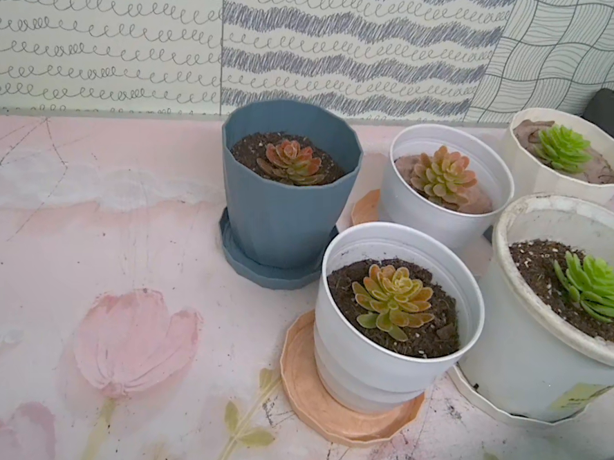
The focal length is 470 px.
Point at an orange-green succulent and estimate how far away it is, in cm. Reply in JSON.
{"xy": [392, 293], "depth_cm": 35.6}
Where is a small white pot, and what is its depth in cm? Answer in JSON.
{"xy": [373, 380], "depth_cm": 33.9}
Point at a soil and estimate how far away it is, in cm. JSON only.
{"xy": [433, 339], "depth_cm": 36.7}
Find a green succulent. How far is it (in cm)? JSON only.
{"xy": [590, 279], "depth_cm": 38.4}
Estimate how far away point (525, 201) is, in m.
0.412
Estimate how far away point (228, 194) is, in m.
0.453
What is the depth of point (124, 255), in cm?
48.4
